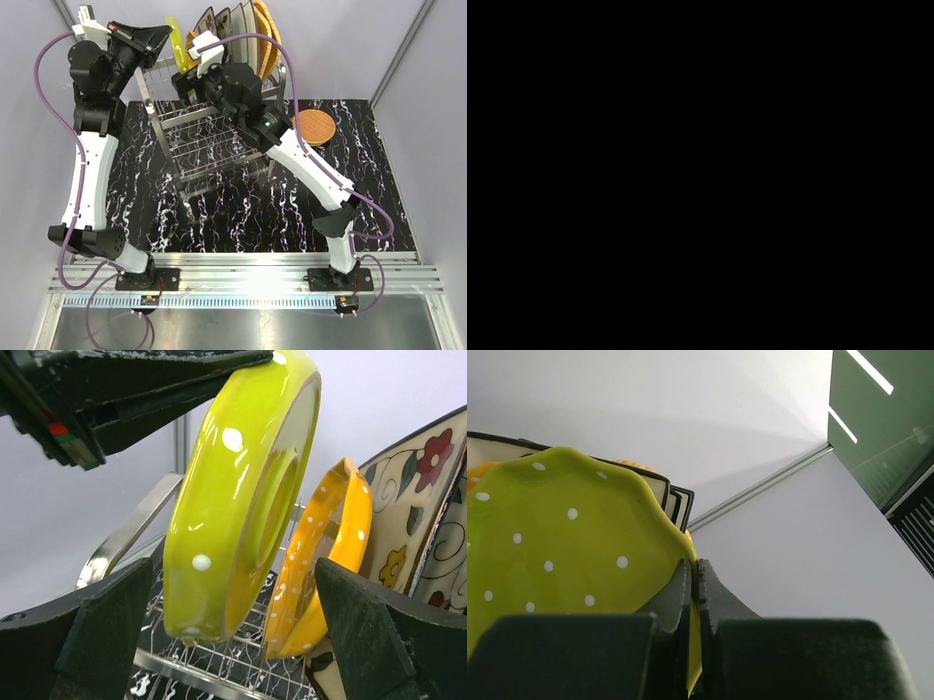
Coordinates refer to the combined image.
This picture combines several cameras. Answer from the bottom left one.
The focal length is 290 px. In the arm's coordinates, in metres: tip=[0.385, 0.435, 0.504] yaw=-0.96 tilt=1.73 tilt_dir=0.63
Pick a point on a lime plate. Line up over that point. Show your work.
Lime plate: pixel (226, 510)
Spot straight below the gripper: (232, 565)
Offset right in the picture ≈ -0.007 m
Offset up in the picture ≈ -0.016 m, after correcting for the viewing angle (in raw pixels, the point is above the landing spot)
Picture right, in the arm's axes = (cos(yaw), sin(yaw)) = (cos(-0.96), sin(-0.96)) = (0.574, -0.819)
Picture up, in the arm's axes = (-sin(yaw), cos(yaw)) = (0.819, 0.574)
Move = offset right × picture right + offset up × picture up = -0.007 × (0.574, -0.819) + (-0.016) × (0.819, 0.574) = (-0.017, -0.003) m
Target = tip + move = (0.385, 0.435) + (-0.017, -0.003) = (0.368, 0.432) m
Length of the move = √((-0.017)² + (-0.003)²) = 0.017 m
Lined up before the move (within 0.02 m)? 0.017 < 0.02, so yes
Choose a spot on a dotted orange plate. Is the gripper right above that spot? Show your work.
Dotted orange plate: pixel (353, 531)
Spot straight below the gripper: (232, 565)
Offset right in the picture ≈ 0.079 m
Offset up in the picture ≈ 0.038 m
Picture right, in the arm's axes = (cos(yaw), sin(yaw)) = (cos(-0.96), sin(-0.96)) = (0.574, -0.819)
Picture up, in the arm's axes = (-sin(yaw), cos(yaw)) = (0.819, 0.574)
Move = offset right × picture right + offset up × picture up = 0.079 × (0.574, -0.819) + 0.038 × (0.819, 0.574) = (0.076, -0.043) m
Target = tip + move = (0.385, 0.435) + (0.076, -0.043) = (0.461, 0.392) m
Length of the move = √(0.076² + (-0.043)²) = 0.087 m
Lined up (within 0.02 m)? 0.087 ≥ 0.02, so no
